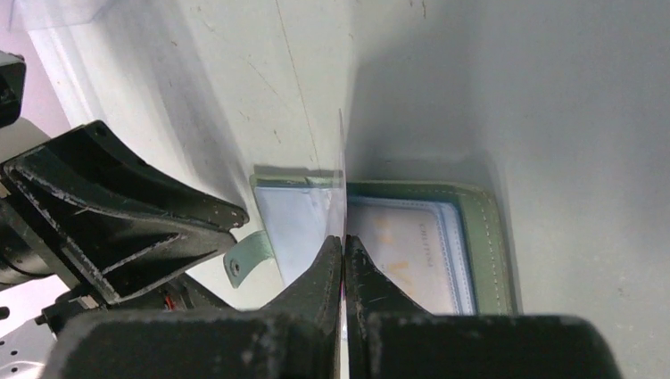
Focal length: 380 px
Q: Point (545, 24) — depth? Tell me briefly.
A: 9 cm.
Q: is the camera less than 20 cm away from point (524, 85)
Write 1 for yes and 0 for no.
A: 1
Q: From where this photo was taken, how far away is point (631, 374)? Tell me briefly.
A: About 11 cm.
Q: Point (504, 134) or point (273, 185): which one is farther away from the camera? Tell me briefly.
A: point (273, 185)
